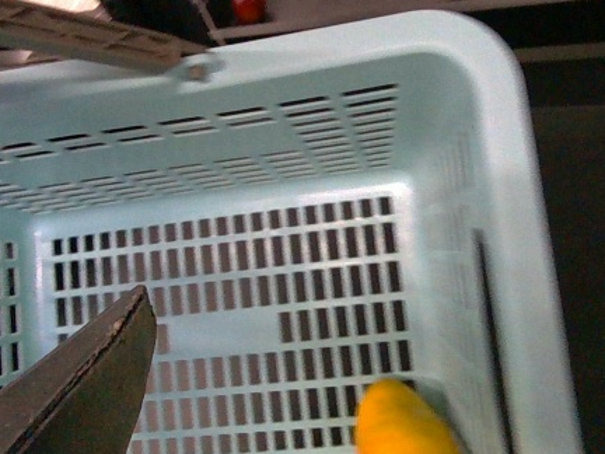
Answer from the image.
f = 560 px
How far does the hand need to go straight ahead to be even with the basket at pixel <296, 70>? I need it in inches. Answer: Roughly 5.1 in.
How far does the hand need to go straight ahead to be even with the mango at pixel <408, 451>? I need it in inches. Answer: Roughly 4.3 in.
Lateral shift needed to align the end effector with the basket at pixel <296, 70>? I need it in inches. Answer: Looks like 0.7 in left.
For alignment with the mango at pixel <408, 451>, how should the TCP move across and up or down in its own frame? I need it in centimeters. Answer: It's 3.7 cm right and 20.9 cm down.
